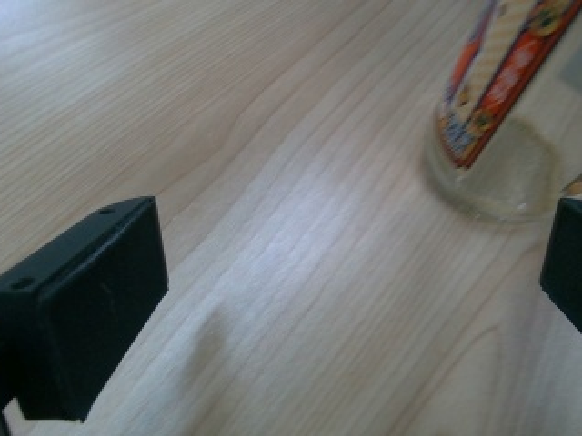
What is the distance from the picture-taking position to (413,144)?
16.7cm

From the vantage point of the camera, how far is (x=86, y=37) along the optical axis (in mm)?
192

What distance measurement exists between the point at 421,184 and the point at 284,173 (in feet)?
0.183

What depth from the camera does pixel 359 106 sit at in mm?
176

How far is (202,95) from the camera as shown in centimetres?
17.8

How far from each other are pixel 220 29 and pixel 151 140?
71 millimetres

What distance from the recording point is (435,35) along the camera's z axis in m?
0.200

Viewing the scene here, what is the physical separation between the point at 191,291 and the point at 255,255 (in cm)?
2.5

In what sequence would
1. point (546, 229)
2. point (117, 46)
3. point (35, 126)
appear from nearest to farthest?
1. point (546, 229)
2. point (35, 126)
3. point (117, 46)

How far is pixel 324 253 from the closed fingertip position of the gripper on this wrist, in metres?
0.038

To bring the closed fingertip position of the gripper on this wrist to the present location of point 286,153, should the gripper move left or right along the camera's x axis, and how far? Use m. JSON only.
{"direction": "left", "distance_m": 0.022}

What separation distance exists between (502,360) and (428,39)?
15.8cm

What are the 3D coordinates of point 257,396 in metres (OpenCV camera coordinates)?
(-0.010, 0.056, 0.125)

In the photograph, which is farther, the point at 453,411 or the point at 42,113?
the point at 42,113

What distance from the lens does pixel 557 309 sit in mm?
136

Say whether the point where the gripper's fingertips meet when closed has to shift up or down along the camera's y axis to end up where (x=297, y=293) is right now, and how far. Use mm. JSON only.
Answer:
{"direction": "down", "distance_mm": 24}

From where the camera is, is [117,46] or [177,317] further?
[117,46]

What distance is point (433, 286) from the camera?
0.139m

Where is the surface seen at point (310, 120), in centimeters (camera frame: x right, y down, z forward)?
(0.9, -4.2, 17.2)

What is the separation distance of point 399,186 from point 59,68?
6.18 inches

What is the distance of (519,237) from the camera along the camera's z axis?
14.7 centimetres

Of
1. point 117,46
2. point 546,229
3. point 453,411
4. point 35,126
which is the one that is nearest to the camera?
point 453,411

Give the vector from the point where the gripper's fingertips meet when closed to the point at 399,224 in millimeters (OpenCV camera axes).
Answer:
(21, 0, 39)

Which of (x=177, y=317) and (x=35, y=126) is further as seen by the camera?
(x=35, y=126)

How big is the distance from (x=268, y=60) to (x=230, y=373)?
138 millimetres

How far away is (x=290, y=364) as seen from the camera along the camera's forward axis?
0.424 feet

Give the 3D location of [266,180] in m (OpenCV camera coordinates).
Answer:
(-0.009, -0.015, 0.159)
